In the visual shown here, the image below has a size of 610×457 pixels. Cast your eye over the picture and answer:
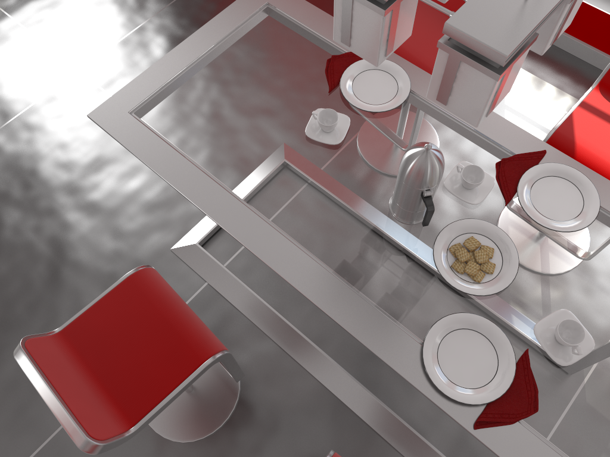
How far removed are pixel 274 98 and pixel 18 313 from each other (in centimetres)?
162

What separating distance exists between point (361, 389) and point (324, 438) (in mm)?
241

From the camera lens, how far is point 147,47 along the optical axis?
3.09 m

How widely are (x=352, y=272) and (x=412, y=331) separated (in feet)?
0.68

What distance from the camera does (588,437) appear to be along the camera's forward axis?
116cm

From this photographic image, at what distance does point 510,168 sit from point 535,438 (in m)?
0.71

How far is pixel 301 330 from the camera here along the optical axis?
2.31 meters

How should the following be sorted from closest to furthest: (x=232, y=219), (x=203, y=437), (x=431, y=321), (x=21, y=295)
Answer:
(x=431, y=321)
(x=232, y=219)
(x=203, y=437)
(x=21, y=295)

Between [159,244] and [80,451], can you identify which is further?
[159,244]

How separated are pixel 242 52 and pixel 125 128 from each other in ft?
1.47

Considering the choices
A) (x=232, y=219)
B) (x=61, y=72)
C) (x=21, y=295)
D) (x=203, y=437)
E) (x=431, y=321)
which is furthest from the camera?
(x=61, y=72)

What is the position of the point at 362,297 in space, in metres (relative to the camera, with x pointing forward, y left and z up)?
(1.32, -0.14, -0.17)

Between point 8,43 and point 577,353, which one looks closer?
point 577,353

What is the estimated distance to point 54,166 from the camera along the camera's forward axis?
2.73 m

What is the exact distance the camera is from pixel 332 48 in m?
1.70

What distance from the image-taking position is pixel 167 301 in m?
1.62

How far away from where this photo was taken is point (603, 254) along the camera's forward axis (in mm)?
1356

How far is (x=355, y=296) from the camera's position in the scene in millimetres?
1324

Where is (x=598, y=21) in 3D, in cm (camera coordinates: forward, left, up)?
(276, -153, 108)

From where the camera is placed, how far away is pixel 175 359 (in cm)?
153

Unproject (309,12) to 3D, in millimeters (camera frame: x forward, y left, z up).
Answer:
(1778, -15, 727)

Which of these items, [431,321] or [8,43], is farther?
[8,43]

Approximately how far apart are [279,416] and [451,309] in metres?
1.12
